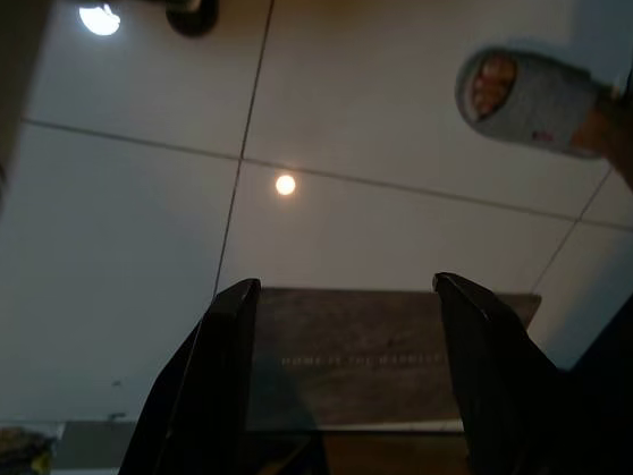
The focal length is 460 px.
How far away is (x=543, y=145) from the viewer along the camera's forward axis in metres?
0.611

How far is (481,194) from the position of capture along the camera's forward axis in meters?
0.675

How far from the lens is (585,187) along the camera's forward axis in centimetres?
70.7

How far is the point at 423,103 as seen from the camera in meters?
0.580

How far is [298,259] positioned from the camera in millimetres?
695

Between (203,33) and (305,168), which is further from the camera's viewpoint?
(305,168)

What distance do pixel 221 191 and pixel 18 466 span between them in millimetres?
670

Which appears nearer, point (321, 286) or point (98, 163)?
point (98, 163)

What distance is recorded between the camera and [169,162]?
0.586m

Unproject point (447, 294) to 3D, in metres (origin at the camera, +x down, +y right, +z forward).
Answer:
(0.013, 0.029, 0.104)

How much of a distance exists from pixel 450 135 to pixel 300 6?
0.257 metres

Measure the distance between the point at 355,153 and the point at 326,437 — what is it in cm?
62.1

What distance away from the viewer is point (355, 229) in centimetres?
67.8

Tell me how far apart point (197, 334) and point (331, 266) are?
0.634 m

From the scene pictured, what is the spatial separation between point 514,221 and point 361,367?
37.7 cm

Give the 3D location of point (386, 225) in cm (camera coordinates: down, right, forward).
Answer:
(-1.9, 10.4, 68.0)

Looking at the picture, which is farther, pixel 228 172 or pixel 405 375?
pixel 405 375

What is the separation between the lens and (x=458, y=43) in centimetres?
54.6

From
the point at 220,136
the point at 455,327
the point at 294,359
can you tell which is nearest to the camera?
the point at 455,327

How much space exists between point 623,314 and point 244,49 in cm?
84.0

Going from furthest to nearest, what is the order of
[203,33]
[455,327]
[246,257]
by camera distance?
[246,257] > [203,33] > [455,327]

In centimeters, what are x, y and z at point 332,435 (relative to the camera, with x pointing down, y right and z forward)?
(40.8, 3.4, 95.4)

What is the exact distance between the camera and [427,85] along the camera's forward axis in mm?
568
